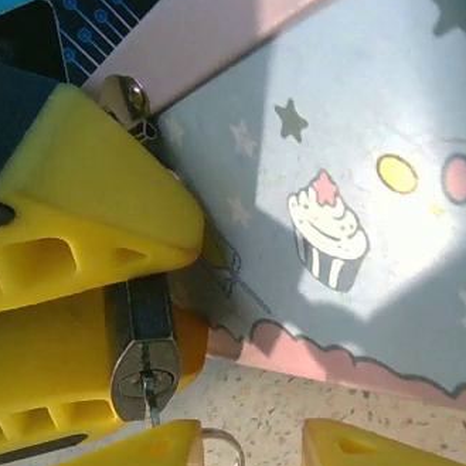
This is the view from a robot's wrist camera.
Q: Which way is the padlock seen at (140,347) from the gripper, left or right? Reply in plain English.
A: Left, no doubt.
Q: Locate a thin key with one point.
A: (152,404)
